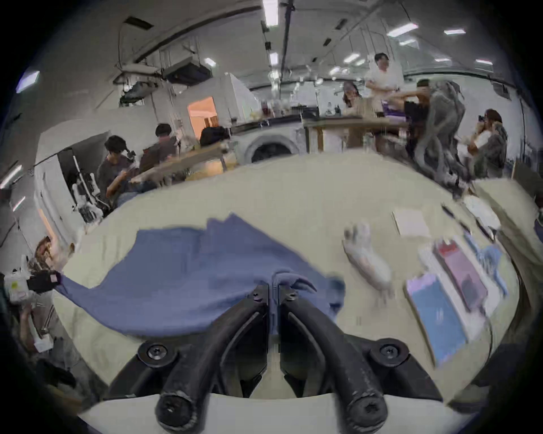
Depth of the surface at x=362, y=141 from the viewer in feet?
5.2
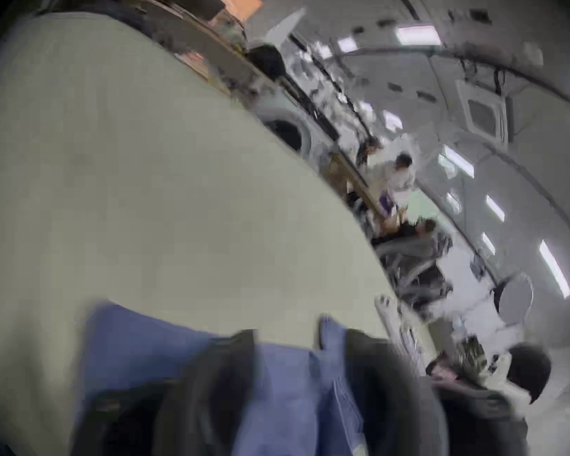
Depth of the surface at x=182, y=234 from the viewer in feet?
0.6
